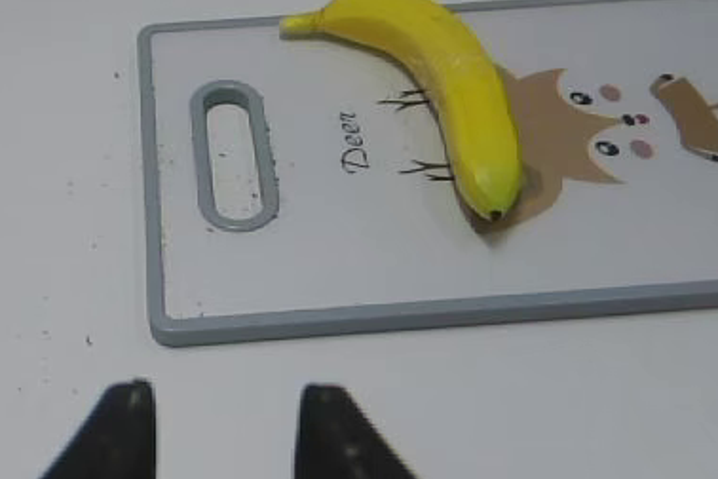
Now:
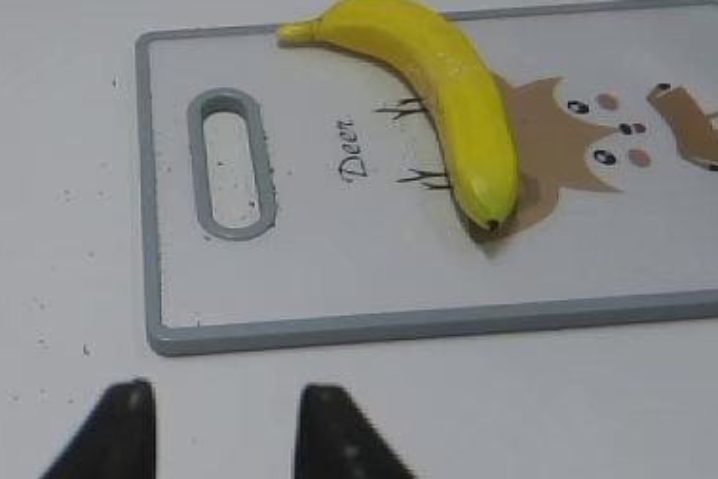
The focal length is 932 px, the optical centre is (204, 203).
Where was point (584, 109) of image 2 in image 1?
[586, 100]
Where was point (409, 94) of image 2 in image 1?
[411, 85]
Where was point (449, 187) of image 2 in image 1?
[451, 178]
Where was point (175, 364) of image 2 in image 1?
[179, 354]
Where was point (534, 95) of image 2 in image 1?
[537, 87]
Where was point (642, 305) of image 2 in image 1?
[645, 295]
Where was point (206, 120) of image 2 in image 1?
[208, 112]
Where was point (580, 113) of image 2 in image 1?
[582, 104]
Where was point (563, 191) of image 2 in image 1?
[565, 181]
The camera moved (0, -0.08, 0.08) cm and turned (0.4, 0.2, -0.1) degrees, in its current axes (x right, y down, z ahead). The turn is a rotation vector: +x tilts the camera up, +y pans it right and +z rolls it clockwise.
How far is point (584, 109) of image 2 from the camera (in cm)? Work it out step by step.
In image 1: (586, 100)
Lens distortion: small
Without the rotation = (586, 100) rotated by (-0.4, -0.2, 0.1) degrees = (582, 107)
Shift in x = 582 - 584 = -2 px, too small to triangulate
Depth: about 50.8 cm
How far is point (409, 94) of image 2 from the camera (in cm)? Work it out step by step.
In image 1: (411, 85)
Lens distortion: small
Without the rotation = (411, 85) rotated by (-0.4, -0.2, 0.1) degrees = (408, 92)
Shift in y = 92 - 94 = -2 px, too small to triangulate
Depth: about 51.9 cm
